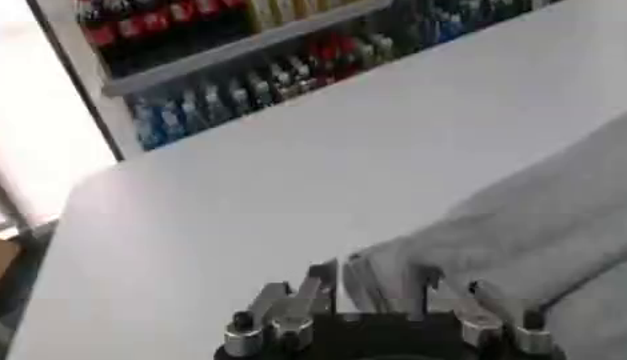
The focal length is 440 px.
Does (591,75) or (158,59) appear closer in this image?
(591,75)

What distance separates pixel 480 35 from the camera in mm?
638

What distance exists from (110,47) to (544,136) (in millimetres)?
1149

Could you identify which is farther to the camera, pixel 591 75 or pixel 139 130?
pixel 139 130

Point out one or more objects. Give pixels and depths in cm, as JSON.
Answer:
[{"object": "shirt", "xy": [614, 222], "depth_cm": 27.0}]

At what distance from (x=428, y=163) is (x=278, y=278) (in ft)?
0.569

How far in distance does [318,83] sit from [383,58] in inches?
9.32

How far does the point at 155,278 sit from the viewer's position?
372 millimetres

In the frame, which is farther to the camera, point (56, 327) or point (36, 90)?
point (36, 90)

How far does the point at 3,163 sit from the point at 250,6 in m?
1.243

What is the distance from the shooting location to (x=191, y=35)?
125.0 cm

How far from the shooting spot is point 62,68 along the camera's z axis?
1.706 meters

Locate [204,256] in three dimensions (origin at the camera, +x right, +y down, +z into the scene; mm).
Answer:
(-90, 64, 377)

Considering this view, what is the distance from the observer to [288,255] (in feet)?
1.144

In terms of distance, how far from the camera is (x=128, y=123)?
1499mm

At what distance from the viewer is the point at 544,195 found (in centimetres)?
30.5

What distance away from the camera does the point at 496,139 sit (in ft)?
1.321

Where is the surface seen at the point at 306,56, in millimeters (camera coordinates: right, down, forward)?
(-22, -403, 1433)
